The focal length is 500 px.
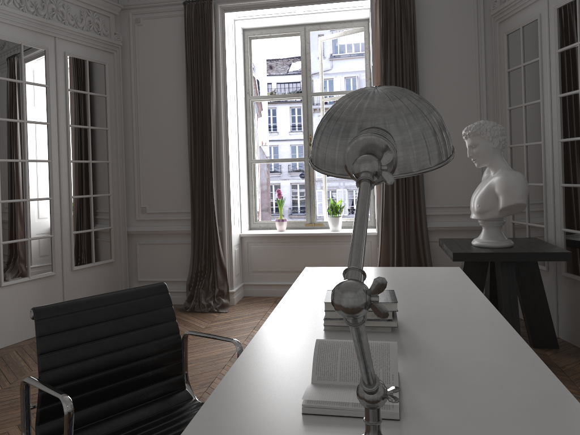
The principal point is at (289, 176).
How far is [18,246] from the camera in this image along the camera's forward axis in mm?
4162

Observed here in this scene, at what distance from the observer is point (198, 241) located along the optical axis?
5.10 m

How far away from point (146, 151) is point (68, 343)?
12.8 feet

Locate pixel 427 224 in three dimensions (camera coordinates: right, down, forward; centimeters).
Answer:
(132, 45, 481)

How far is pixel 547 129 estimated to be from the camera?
3897mm

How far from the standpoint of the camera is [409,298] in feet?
7.27

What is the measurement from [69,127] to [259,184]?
4.27 meters

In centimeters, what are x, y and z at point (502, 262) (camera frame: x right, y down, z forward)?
(147, 59, 347)

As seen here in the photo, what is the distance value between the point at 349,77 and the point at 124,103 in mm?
4271

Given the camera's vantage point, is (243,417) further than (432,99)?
No

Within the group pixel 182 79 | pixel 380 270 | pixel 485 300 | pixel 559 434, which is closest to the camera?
pixel 559 434

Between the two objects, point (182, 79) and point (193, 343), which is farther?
point (182, 79)

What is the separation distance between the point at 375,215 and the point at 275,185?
3277 mm

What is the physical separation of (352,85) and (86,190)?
5.00 m

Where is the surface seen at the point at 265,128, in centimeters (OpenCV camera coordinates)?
(-42, -83, 861)

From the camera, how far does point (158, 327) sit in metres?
1.80

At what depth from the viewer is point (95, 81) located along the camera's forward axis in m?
4.95

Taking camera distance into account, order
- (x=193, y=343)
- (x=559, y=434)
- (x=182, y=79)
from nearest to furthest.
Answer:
(x=559, y=434)
(x=193, y=343)
(x=182, y=79)

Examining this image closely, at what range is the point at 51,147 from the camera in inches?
176

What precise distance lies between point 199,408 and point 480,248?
97.2 inches

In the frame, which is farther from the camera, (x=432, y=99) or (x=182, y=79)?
(x=182, y=79)

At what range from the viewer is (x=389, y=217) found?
4.75m

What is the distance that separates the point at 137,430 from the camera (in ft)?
5.21
